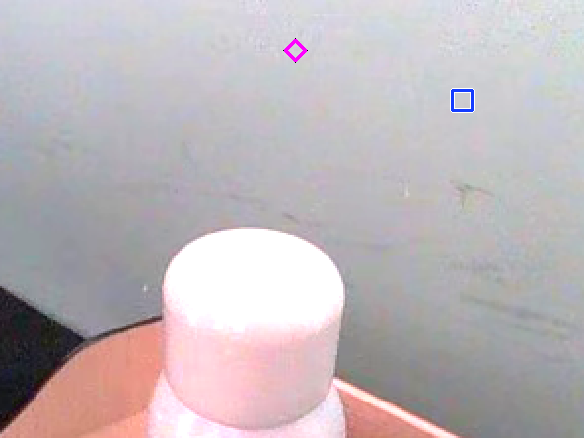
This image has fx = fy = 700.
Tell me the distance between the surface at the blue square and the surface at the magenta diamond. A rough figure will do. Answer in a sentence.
A string stretched from the surface at the blue square to the surface at the magenta diamond would measure 0.12 m.
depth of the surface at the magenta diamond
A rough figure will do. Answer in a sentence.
The z-distance from the camera to the surface at the magenta diamond is 0.45 m.
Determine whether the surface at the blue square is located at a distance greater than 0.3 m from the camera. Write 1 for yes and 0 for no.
1
